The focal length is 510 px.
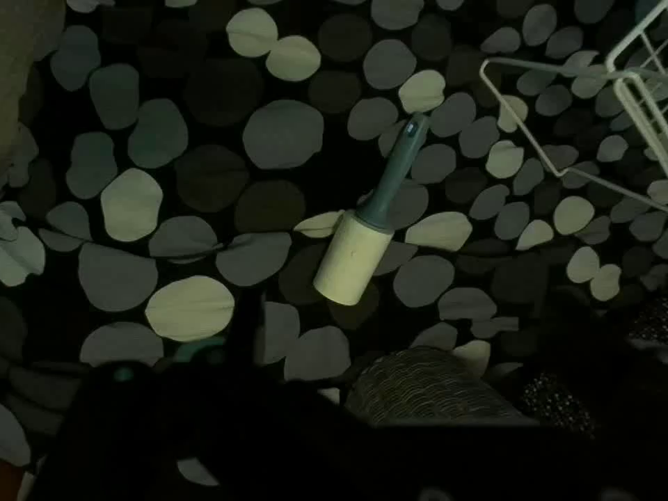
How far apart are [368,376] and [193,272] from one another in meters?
0.295

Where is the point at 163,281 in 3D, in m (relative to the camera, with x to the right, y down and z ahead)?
(-0.198, 0.036, 0.579)

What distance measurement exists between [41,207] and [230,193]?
0.263m

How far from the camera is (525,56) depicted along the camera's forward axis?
58.9cm

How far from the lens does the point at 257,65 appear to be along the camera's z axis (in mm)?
530

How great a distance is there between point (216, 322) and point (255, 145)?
0.223 meters

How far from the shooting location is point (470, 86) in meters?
0.585

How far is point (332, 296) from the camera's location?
613 millimetres

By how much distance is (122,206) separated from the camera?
1.862ft

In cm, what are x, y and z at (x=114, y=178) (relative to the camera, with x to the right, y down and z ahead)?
(-25.3, -8.3, 57.4)

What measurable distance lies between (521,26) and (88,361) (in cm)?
63.1

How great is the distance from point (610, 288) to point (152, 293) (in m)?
0.660

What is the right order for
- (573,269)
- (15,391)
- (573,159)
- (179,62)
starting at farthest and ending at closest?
(573,269) → (573,159) → (15,391) → (179,62)

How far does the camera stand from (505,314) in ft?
2.434

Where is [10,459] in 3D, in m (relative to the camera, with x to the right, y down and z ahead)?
(-0.411, 0.266, 0.624)

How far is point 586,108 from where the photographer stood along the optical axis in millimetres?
648

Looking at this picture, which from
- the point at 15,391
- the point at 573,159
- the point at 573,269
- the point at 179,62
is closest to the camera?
the point at 179,62

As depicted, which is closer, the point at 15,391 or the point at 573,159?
the point at 15,391

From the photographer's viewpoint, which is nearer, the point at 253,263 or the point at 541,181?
the point at 253,263

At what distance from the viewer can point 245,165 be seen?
0.556 metres

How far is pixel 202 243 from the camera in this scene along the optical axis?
1.887 feet

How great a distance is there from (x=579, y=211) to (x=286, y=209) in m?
0.409

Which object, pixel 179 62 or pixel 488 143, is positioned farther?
pixel 488 143
